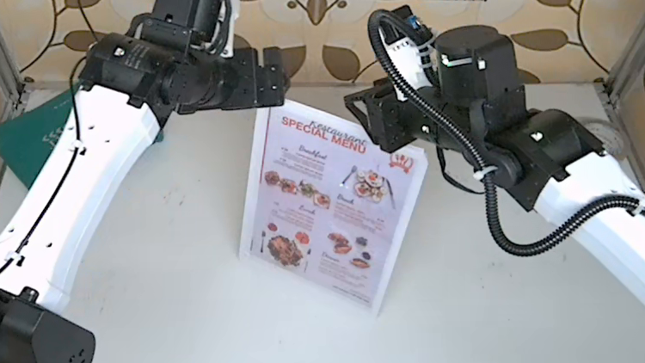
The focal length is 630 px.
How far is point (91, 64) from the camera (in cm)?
54.2
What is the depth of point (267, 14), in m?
1.14
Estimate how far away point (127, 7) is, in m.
1.13
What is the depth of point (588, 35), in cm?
117.7
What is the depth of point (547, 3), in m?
1.12
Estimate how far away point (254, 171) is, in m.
0.88
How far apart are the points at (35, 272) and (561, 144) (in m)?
0.44
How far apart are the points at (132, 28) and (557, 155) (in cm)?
39.8
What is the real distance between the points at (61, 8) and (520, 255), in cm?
91.6
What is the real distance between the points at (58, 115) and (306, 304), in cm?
54.9
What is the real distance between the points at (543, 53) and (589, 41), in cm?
8.9
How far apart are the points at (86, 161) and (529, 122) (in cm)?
38.2
